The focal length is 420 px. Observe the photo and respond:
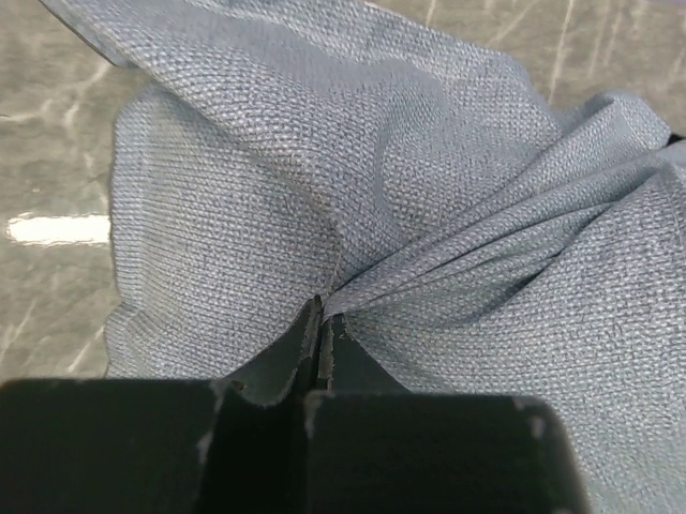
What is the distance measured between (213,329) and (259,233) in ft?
0.163

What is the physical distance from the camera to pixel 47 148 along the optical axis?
29.0 cm

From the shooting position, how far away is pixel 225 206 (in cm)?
18.9

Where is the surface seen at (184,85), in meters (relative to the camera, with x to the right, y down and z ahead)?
(-0.060, -0.067, 0.160)

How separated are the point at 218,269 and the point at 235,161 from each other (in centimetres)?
4.9

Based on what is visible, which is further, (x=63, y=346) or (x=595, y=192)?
(x=63, y=346)

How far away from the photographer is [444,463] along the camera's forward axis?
0.097ft

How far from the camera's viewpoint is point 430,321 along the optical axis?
171mm

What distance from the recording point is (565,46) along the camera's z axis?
1.361 ft

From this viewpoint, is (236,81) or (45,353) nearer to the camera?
(236,81)

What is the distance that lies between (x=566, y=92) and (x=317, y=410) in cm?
48.3

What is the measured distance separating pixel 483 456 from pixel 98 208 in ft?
1.094

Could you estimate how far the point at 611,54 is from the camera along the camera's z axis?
0.433 m

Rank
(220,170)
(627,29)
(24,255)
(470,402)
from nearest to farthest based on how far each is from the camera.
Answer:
(470,402), (220,170), (24,255), (627,29)

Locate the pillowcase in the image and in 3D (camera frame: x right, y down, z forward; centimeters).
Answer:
[429, 203], at (3.7, -2.4, 17.8)

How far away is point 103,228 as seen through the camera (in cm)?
30.3

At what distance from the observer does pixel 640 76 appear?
0.447 m

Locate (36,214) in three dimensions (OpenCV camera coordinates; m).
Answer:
(-0.213, -0.032, 0.290)
